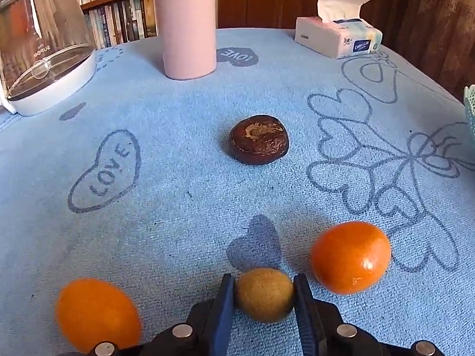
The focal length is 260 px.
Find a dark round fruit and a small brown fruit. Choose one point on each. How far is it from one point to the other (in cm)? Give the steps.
Dark round fruit: at (259, 140), depth ≈ 16.8 cm
Small brown fruit: at (265, 295), depth ≈ 10.7 cm
Difference in the image plane ≈ 8.3 cm
Depth difference = 16.8 - 10.7 = 6.1 cm
Distance = sqrt(difference in the image plane^2 + depth difference^2) = sqrt(8.3^2 + 6.1^2) = 10.3 cm
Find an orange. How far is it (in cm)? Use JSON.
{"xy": [350, 257], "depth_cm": 11.2}
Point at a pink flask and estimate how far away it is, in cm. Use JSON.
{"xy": [185, 10], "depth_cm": 19.3}
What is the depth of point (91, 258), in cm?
12.7
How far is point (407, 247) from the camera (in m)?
0.148
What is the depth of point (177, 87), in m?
0.238
